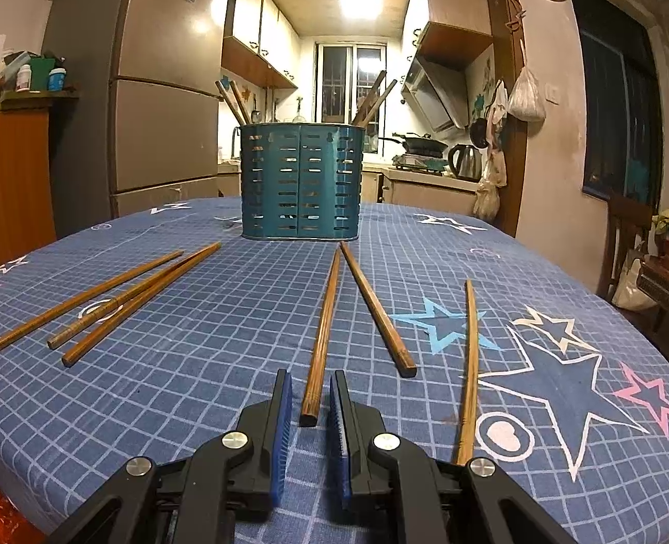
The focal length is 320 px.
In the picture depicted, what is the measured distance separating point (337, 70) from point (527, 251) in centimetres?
349.4

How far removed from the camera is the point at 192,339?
161 mm

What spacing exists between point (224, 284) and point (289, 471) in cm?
17.4

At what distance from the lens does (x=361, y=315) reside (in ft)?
0.662

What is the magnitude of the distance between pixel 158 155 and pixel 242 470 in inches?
41.37

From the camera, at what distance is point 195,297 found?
214mm

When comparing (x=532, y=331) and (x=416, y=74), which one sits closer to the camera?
(x=532, y=331)

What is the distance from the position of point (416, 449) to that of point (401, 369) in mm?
77

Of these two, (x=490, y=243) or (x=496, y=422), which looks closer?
(x=496, y=422)

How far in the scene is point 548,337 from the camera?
183 millimetres

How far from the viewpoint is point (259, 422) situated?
83 mm

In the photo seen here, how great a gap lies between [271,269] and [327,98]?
354.5 cm

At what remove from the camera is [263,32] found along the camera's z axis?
1911mm

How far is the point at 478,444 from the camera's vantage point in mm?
102

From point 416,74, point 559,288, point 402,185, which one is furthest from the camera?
point 416,74

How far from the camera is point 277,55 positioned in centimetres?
229.0

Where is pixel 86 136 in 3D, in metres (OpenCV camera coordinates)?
(-0.739, -0.441, 0.689)

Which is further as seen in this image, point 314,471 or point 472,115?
point 472,115

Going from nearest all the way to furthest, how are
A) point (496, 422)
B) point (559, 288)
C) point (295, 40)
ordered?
point (496, 422) < point (559, 288) < point (295, 40)

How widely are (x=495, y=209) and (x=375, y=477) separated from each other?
1.485 m

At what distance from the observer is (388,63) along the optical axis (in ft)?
9.733

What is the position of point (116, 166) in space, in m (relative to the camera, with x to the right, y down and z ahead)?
(-0.598, -0.313, 0.705)

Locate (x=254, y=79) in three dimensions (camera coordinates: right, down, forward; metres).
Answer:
(-0.733, -1.895, 2.631)
